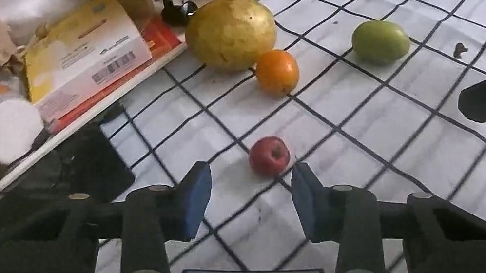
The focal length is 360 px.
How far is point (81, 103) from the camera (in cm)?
27.5
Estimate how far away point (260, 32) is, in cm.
24.4
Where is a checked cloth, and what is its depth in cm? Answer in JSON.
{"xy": [400, 133], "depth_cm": 19.6}
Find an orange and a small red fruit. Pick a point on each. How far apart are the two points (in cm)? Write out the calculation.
Orange: pixel (278, 71), depth ≈ 23.2 cm
Small red fruit: pixel (268, 156), depth ≈ 19.3 cm
Gap in the image plane ≈ 4.8 cm
Depth gap = 23.2 − 19.3 = 3.9 cm
Distance = √(gap in the image plane² + depth gap²) = √(4.8² + 3.9²) = 6.2 cm
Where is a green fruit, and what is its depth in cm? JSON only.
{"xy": [379, 42], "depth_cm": 22.6}
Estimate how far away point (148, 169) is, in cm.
22.6
